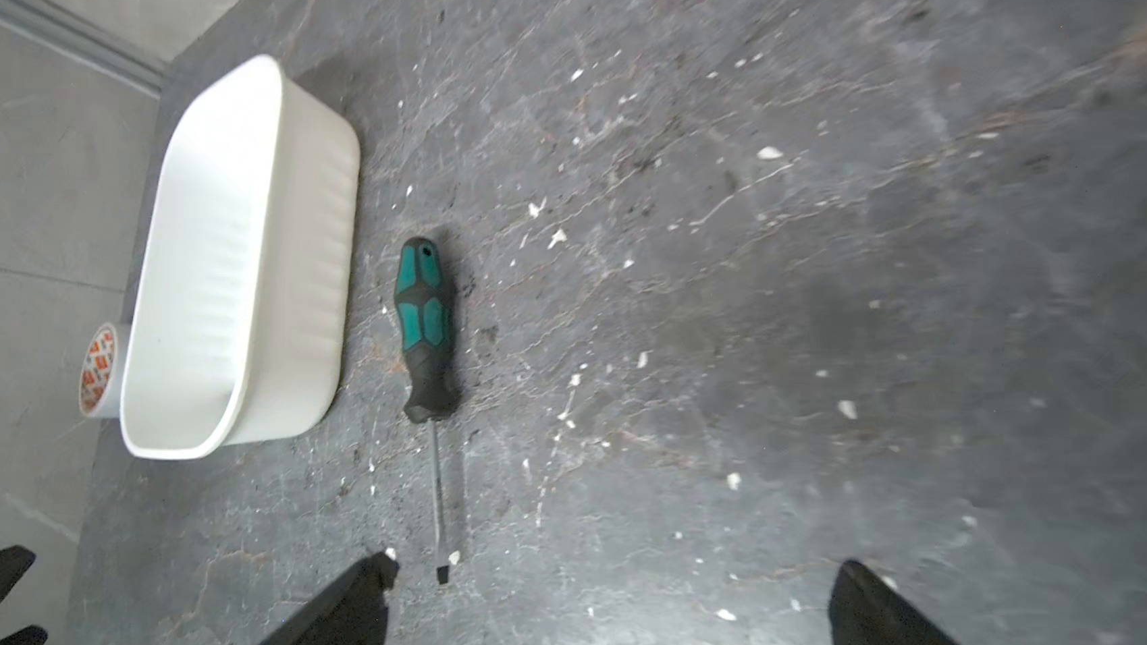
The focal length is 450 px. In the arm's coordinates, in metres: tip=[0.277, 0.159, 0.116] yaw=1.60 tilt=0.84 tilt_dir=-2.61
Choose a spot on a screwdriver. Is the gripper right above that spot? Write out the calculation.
Screwdriver: pixel (427, 350)
Where the gripper would land: (732, 507)
Error right in the image ≈ -0.156 m
Error up in the image ≈ 0.070 m
Image right, in the arm's axes = (cos(yaw), sin(yaw)) = (cos(1.60), sin(1.60)) = (-0.029, 1.000)
Image up, in the arm's axes = (-sin(yaw), cos(yaw)) = (-1.000, -0.029)
Move = error right × image right + error up × image up = -0.156 × (-0.029, 1.000) + 0.070 × (-1.000, -0.029) = (-0.065, -0.158) m
New position = tip + move = (0.277, 0.159) + (-0.065, -0.158) = (0.212, 0.001) m
Distance to move = √((-0.065)² + (-0.158)²) = 0.171 m
Lined up (within 0.02 m)? 0.171 ≥ 0.02, so no
